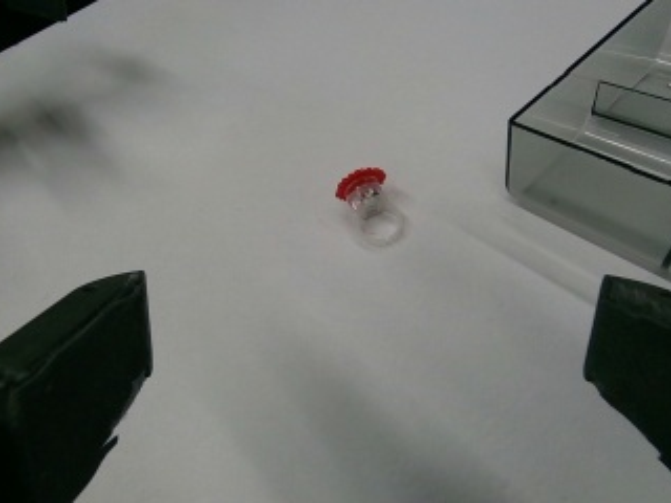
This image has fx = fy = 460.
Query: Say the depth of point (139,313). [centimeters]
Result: 7 cm
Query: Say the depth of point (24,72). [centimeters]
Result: 42 cm
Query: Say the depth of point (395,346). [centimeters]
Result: 17 cm
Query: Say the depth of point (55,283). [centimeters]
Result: 23 cm
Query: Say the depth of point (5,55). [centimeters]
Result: 46 cm
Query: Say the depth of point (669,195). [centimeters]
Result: 13 cm
